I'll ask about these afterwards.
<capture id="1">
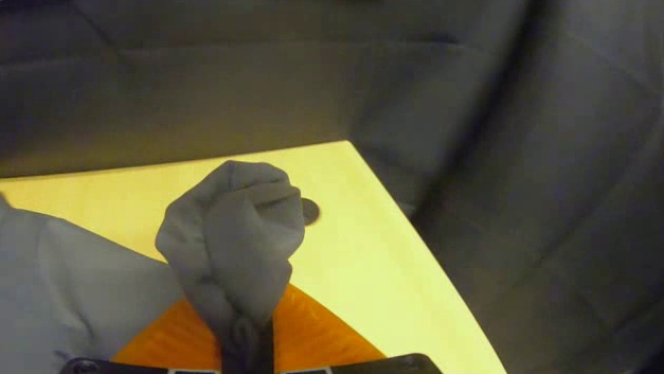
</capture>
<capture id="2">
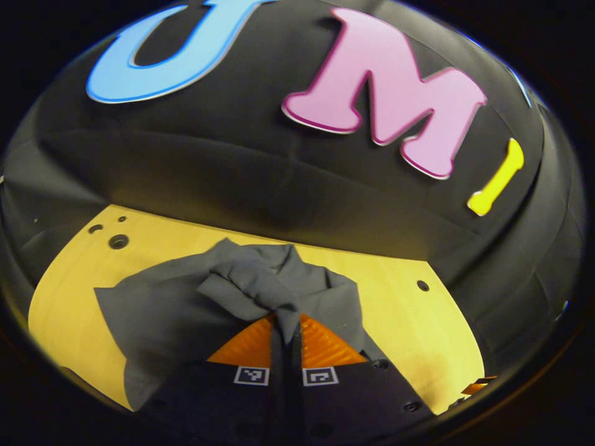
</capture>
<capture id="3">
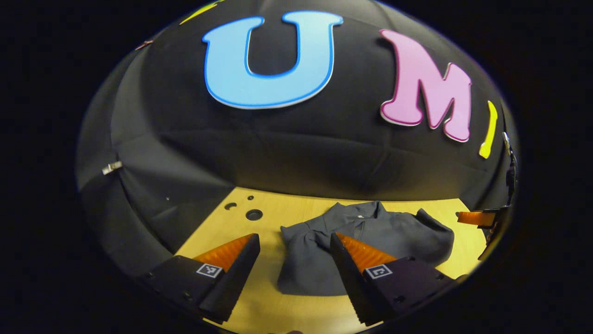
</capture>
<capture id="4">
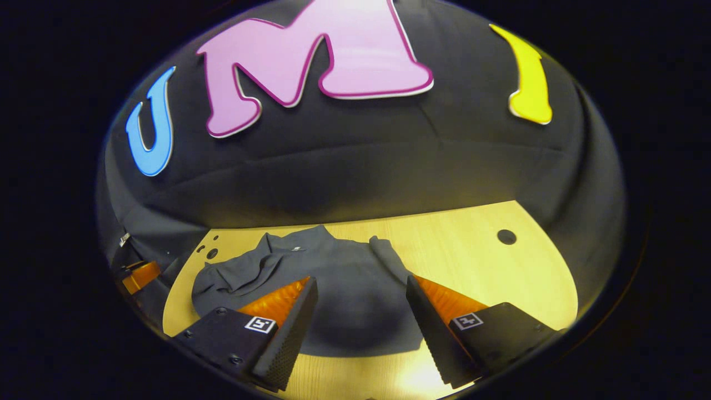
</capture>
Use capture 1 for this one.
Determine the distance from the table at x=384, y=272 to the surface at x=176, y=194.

about 0.305 meters

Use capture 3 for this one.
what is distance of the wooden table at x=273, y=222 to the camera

about 0.381 meters

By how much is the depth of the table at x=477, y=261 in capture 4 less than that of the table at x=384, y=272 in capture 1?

0.114 meters

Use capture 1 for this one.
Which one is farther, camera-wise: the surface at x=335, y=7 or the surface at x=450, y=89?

the surface at x=450, y=89

